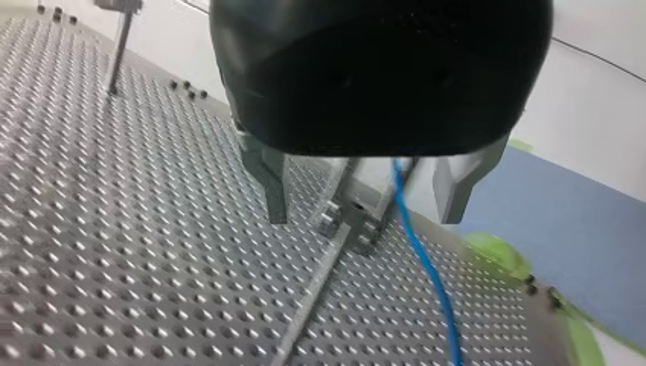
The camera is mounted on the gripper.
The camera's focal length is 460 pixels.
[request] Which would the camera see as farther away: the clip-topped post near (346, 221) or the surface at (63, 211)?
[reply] surface at (63, 211)
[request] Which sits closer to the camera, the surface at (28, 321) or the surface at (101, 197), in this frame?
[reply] surface at (28, 321)
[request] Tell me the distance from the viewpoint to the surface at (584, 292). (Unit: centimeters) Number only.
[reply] 67.2
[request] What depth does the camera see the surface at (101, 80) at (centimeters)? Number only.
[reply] 55.0
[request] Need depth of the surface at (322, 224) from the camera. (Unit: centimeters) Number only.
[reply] 21.7
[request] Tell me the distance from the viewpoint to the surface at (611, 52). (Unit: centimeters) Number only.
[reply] 106.6
